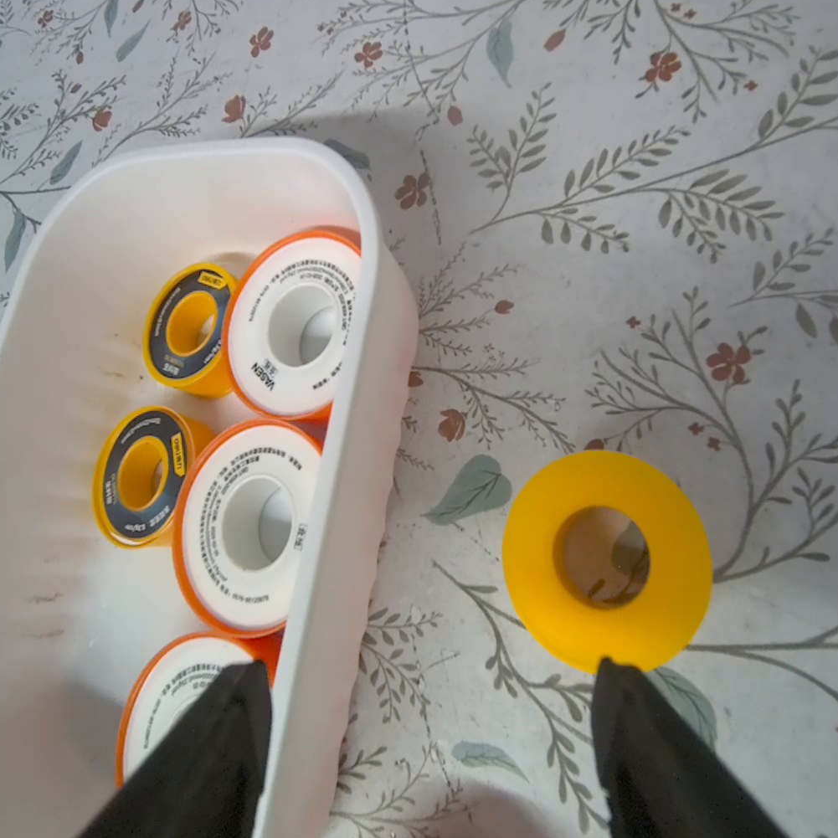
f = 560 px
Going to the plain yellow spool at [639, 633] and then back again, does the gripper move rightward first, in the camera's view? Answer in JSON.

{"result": "yes"}

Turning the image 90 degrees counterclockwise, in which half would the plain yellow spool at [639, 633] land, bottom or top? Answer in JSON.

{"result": "top"}

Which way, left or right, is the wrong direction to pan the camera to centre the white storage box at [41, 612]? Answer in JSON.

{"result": "right"}

